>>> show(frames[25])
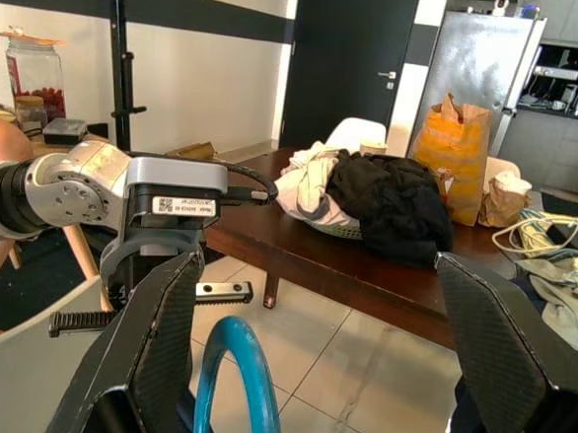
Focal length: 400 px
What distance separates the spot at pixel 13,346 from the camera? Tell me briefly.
14.5 inches or so.

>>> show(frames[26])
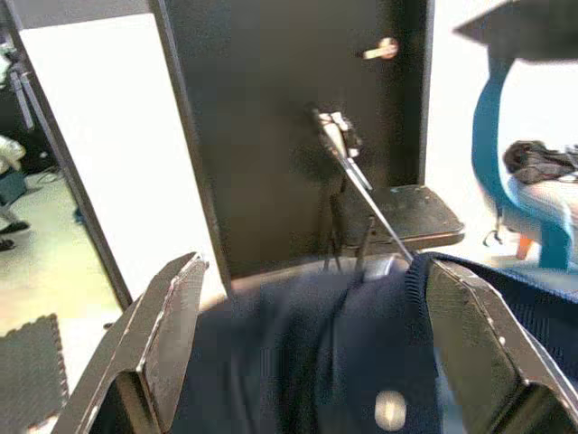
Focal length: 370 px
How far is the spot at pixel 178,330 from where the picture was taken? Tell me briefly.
Approximately 3.3 inches.

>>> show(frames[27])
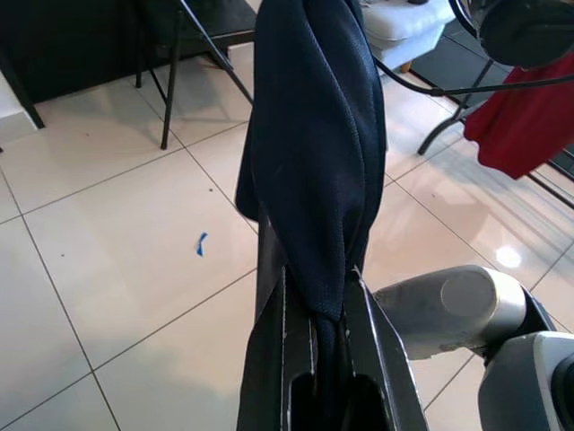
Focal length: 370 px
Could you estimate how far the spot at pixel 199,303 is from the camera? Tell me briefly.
Maybe 36.3 inches.

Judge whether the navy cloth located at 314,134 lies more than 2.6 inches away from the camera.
Yes.

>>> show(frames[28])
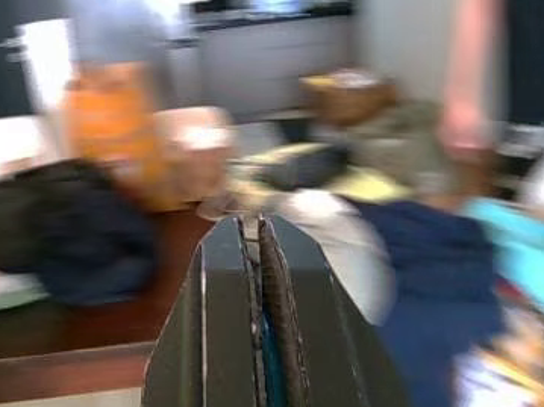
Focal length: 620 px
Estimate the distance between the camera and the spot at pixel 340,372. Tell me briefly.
About 2.9 inches.

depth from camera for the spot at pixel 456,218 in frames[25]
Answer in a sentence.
I'd say 37.7 inches.

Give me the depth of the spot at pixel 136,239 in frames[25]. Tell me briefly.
8.7 inches.

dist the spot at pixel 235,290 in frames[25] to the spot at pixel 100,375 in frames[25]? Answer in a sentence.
The distance is about 6.8 inches.

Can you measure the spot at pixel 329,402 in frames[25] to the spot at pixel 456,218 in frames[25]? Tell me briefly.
Looks like 25.0 inches.

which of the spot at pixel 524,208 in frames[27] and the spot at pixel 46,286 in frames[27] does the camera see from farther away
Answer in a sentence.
The spot at pixel 524,208 in frames[27] is farther.

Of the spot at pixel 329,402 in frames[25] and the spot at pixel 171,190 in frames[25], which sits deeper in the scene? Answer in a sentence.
I'd go with the spot at pixel 329,402 in frames[25].

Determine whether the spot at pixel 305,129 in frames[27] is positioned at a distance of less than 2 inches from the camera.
No.

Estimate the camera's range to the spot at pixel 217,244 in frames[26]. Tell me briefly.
Around 46.1 inches.

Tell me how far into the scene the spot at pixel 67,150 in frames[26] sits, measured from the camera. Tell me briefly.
Maybe 37.8 inches.

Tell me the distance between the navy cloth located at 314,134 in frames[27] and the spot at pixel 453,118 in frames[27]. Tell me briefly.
Approximately 54.3 inches.

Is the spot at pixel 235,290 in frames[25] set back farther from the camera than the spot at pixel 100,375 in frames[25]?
Yes.

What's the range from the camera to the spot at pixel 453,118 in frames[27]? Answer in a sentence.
That's 51.0 inches.

